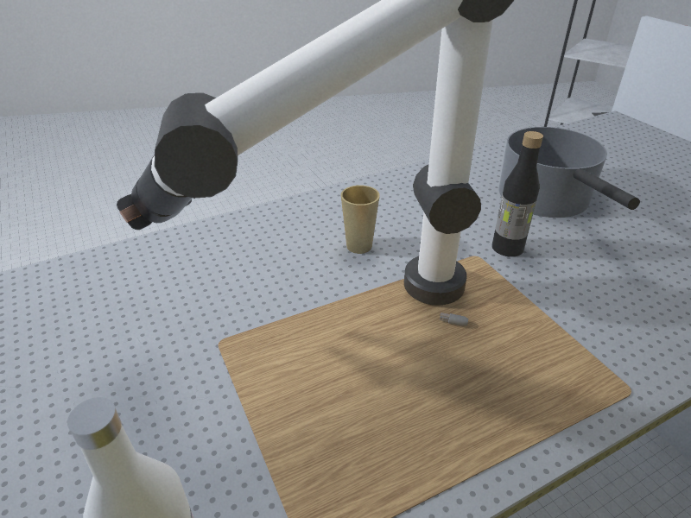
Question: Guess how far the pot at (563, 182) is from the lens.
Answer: 104.1 cm

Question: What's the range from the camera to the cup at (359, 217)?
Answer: 93.6 cm

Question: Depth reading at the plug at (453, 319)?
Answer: 83.4 cm

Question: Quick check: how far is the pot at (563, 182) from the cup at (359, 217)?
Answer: 42.7 cm

